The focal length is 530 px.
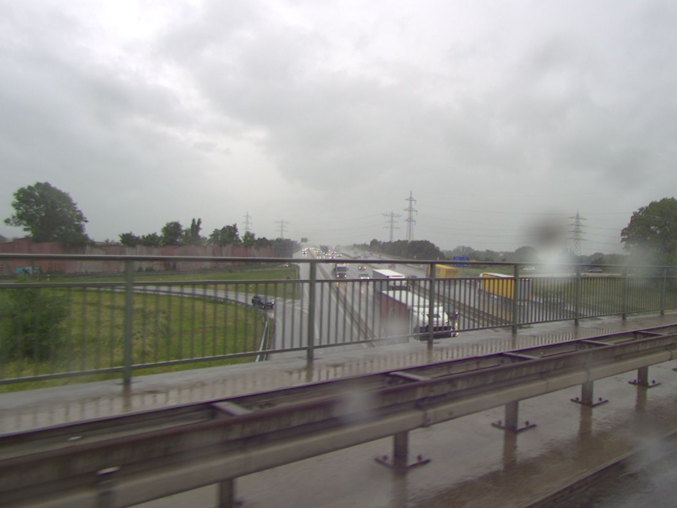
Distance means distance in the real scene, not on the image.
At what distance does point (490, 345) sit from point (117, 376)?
28833 millimetres

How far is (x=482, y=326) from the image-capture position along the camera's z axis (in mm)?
9276

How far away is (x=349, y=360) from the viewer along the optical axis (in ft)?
126

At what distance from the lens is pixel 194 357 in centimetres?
3919

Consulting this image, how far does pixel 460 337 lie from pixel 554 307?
304 cm

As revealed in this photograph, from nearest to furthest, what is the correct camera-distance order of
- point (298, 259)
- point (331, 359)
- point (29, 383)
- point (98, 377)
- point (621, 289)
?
point (298, 259), point (621, 289), point (29, 383), point (98, 377), point (331, 359)

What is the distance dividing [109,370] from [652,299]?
2911 cm

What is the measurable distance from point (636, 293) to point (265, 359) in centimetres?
2808

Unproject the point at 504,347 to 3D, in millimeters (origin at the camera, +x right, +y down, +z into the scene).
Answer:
(2586, 1392, 8028)

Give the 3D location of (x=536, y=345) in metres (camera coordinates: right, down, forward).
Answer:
(3.21, 1.42, 8.32)

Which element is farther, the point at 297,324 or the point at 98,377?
the point at 98,377

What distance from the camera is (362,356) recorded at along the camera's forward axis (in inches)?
1574

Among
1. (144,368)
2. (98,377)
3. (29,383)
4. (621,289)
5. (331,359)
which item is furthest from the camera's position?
(331,359)

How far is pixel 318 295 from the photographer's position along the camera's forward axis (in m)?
7.37

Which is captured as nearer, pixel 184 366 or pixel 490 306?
pixel 490 306

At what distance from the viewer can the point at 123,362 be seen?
35199 millimetres

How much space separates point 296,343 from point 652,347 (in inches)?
168

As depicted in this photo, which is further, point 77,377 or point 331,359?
point 331,359

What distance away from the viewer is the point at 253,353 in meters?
40.0

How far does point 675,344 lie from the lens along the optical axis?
5856 millimetres

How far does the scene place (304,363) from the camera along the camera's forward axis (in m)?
36.8

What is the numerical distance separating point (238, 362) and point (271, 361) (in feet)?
7.65

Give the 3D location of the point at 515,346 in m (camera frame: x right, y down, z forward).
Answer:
(2.81, 1.42, 8.20)
